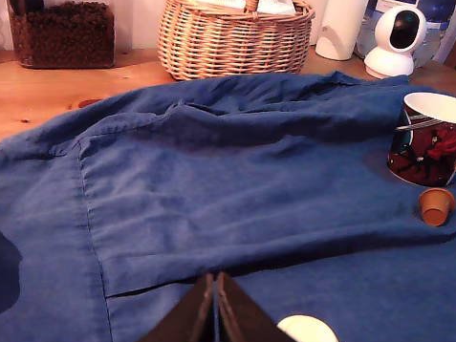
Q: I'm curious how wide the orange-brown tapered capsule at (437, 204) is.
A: 3.0 centimeters
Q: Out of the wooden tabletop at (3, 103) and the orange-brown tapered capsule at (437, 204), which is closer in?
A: the orange-brown tapered capsule
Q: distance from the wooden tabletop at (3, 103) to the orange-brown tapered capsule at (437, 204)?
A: 48.4 centimeters
